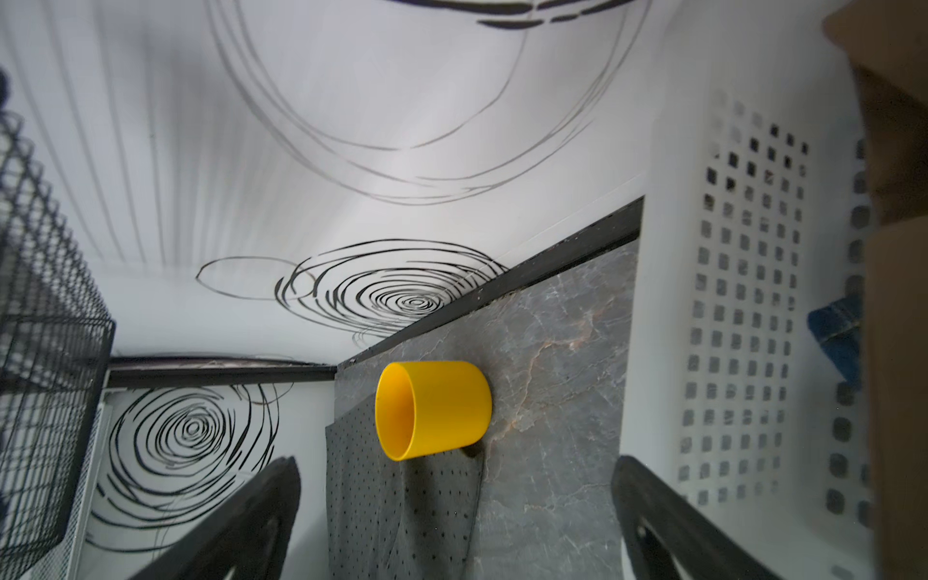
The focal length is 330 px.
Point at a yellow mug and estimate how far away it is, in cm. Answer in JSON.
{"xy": [431, 406], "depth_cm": 29.1}
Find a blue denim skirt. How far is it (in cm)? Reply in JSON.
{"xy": [836, 331], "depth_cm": 15.4}
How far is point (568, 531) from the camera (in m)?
0.262
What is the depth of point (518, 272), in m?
0.347
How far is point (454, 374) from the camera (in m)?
0.322
